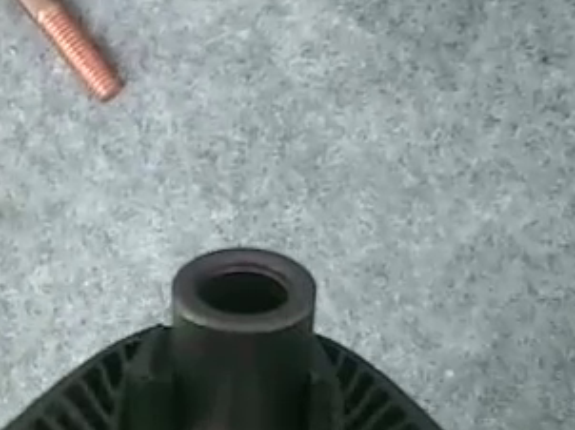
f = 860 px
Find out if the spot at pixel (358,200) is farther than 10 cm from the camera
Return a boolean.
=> True
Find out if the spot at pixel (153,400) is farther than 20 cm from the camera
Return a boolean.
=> False
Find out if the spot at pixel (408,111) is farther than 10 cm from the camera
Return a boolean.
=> True
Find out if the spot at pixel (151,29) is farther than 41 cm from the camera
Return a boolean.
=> False
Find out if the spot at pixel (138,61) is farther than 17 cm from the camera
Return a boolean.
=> True
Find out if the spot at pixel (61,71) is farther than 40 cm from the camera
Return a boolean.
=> False
